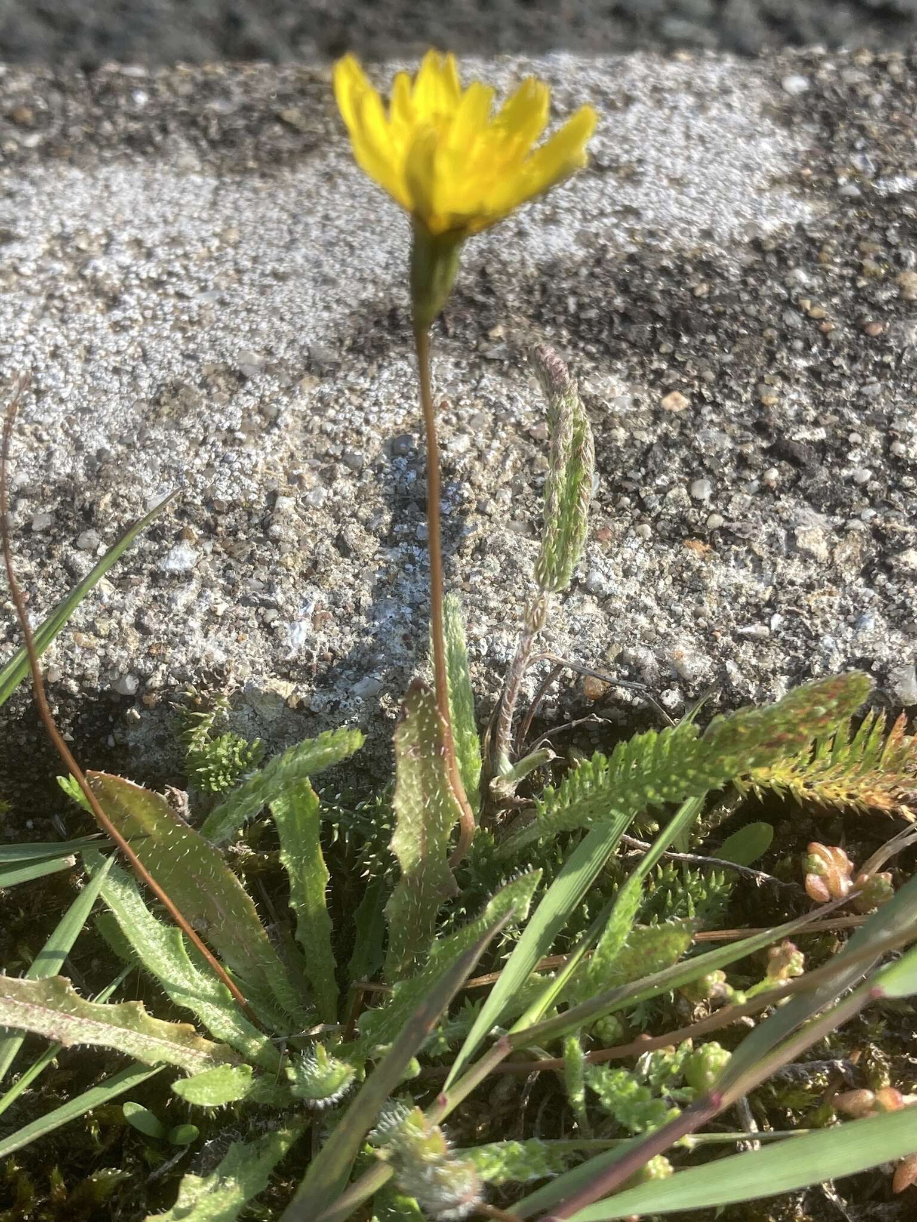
Of the thin brown stem @ (437, 598) and the toothed basal leaf @ (203, 895), the one sitting further away is the toothed basal leaf.
Taking depth into account, the hairy leaf @ (419, 832) and the thin brown stem @ (437, 598) are 3 centimetres apart.
From one end to the other, the thin brown stem @ (437, 598) is roughly 5 centimetres.
